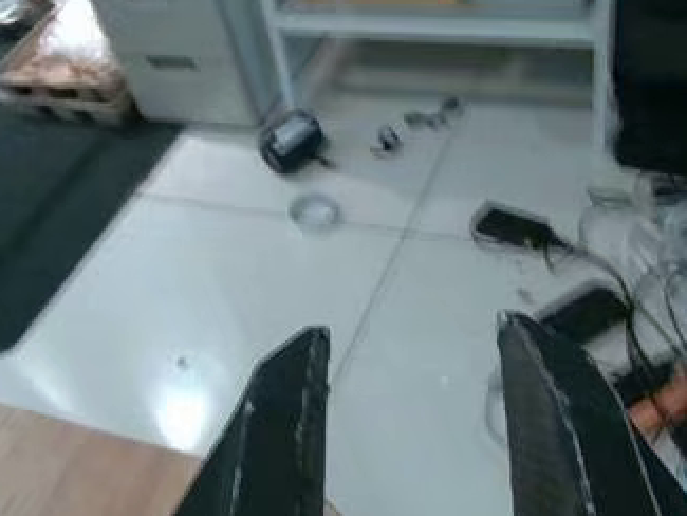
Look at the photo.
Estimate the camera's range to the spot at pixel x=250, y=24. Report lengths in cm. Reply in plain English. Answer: The spot at pixel x=250, y=24 lies at roughly 139.9 cm from the camera.
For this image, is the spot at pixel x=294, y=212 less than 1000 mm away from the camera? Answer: no
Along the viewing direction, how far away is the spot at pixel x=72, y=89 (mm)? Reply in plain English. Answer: The z-distance from the camera to the spot at pixel x=72, y=89 is 1565 mm.
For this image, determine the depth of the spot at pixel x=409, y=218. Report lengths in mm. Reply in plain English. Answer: The spot at pixel x=409, y=218 lies at roughly 1287 mm from the camera.
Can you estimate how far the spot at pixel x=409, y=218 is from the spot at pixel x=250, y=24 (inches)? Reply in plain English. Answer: distance from the spot at pixel x=250, y=24 to the spot at pixel x=409, y=218 is roughly 16.7 in
